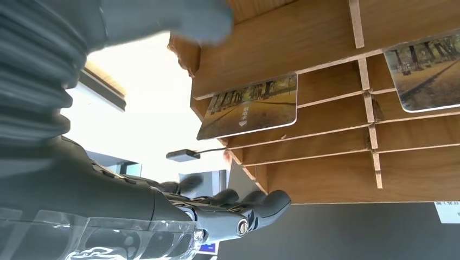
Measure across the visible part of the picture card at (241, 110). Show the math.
True span ≈ 5.7 cm
Opposite edges: (201, 119), (296, 98)
Span in the image = √((296 - 201)² + (119 - 98)²) = 97 px
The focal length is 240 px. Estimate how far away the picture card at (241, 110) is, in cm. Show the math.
Depth = focal length × true span / span in the image = 240 × 5.7 / 97 = 14.1 cm
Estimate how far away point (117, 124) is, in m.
0.422
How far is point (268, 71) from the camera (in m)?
0.139
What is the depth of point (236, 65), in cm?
15.4
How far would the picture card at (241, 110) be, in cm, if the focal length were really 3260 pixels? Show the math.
Depth = focal length × true span / span in the image = 3260 × 5.7 / 97 = 191.6 cm
